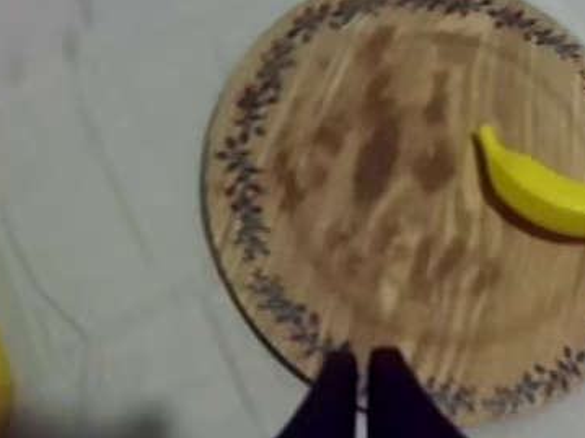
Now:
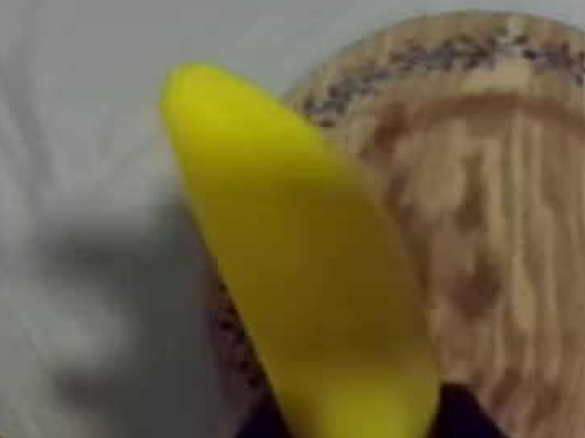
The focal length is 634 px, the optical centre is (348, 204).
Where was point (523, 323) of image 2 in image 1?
[471, 203]
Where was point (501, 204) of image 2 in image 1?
[459, 109]
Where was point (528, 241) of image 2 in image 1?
[479, 140]
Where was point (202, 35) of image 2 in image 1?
out of view
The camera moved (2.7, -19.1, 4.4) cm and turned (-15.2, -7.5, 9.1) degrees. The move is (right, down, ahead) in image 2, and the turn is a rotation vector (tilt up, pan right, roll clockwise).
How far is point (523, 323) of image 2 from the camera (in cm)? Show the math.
Same point in image 1: (471, 203)
Lens distortion: too large to triangulate
Estimated depth ~ 34.0 cm
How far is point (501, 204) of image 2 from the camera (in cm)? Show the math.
Same point in image 1: (459, 109)
Lens distortion: small
Without the rotation = (459, 109) rotated by (15.2, 7.5, -9.1) degrees = (528, -107)
Disparity in y = -107 - 204 = -311 px
Pixels from centre = -107 - 204 = -311 px
Depth = (focal length * move down - pixels from centre * move ahead) / disparity = (634 * (-19.1) - (-311) * 4.4) / (-311) = (-12109.4 - (-1368.4)) / (-311) = -10741 / (-311) = 34.5 cm
